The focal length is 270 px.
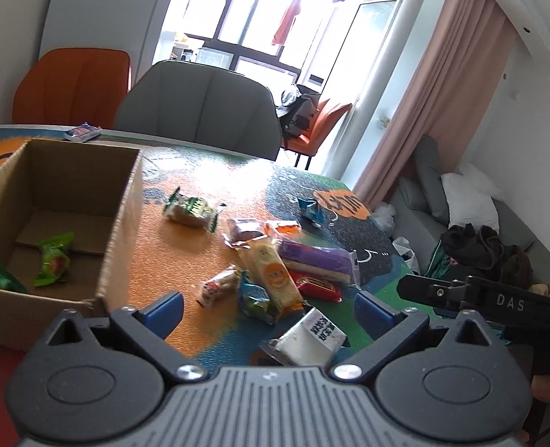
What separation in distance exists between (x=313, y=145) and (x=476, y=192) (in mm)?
1299

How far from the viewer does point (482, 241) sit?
4.341ft

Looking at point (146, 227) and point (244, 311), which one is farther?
point (146, 227)

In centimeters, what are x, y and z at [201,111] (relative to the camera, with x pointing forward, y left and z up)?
(70.1, 20.6, 31.8)

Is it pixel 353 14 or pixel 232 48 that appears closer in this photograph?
pixel 353 14

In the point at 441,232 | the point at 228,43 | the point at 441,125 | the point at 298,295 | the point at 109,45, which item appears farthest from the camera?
the point at 228,43

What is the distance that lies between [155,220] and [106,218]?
64 millimetres

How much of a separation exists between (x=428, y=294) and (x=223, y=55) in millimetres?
3181

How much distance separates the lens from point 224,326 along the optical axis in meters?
0.242

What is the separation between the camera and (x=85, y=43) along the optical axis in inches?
24.29

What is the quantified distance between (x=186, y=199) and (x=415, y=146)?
6.567 feet

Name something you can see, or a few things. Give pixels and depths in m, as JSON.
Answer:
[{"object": "white packet", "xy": [309, 344], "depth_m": 0.231}, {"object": "box", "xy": [117, 233], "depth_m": 0.156}]

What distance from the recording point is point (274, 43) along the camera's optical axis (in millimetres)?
2129

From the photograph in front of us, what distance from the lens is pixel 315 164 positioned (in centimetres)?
223.6

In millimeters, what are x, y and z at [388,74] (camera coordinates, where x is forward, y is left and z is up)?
(1561, -790, 1044)

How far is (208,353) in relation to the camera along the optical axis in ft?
0.698

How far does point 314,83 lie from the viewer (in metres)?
2.852

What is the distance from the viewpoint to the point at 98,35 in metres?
0.618
